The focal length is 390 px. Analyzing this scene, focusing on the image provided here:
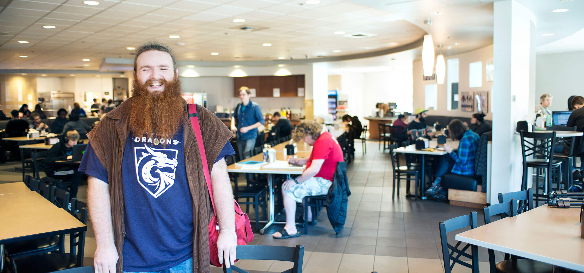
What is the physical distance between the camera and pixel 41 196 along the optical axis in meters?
2.98

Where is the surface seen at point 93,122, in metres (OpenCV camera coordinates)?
(-6.64, -0.48, 13.16)

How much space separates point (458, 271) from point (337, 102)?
14694 mm

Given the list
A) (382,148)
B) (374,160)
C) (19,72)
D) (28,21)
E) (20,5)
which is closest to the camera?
(20,5)

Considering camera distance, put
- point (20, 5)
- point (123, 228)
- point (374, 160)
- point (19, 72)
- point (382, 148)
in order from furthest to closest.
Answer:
point (19, 72) > point (382, 148) > point (374, 160) > point (20, 5) > point (123, 228)

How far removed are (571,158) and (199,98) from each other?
10824 millimetres

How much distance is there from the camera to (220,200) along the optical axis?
1.58 metres

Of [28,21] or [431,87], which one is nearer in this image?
[28,21]

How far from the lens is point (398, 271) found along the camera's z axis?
3219 mm

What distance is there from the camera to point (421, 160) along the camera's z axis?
590cm

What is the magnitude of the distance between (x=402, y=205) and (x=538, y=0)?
3172 mm

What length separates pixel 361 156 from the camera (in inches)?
411

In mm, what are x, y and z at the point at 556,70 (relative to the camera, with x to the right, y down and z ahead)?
(8516, -2122, 12656)

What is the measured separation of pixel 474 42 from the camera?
8.46m

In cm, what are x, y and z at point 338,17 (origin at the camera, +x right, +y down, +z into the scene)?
(77, -196, 646)

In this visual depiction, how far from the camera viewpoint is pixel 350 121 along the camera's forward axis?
10.4 meters

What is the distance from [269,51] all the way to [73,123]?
16.9ft

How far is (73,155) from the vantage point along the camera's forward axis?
5277 mm

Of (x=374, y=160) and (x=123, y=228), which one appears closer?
(x=123, y=228)

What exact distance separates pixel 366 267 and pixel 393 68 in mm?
14356

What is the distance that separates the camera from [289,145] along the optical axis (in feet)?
17.6

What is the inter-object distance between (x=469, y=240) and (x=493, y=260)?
0.38 m

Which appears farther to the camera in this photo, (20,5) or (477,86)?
(477,86)
